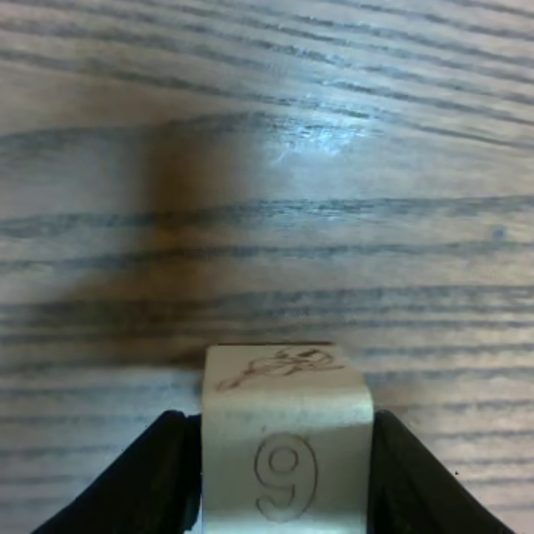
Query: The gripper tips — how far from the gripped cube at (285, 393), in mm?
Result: about 15mm
